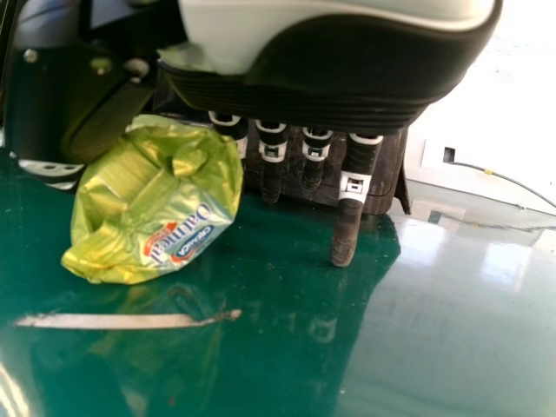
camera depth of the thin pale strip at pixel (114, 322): 2.9 in.
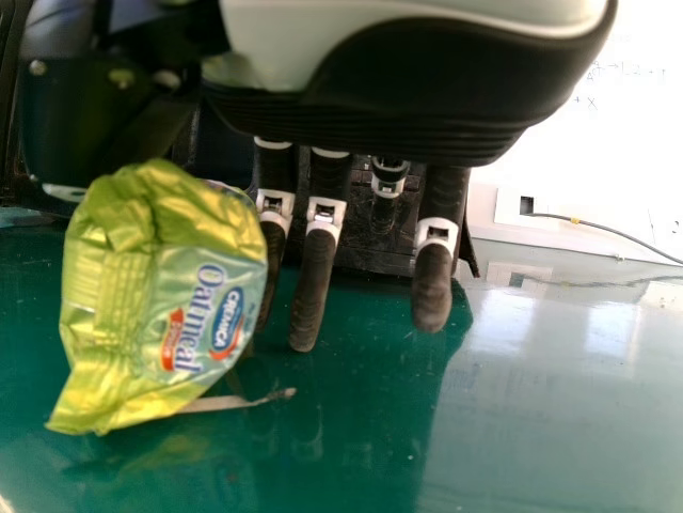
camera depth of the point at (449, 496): 2.5 in.
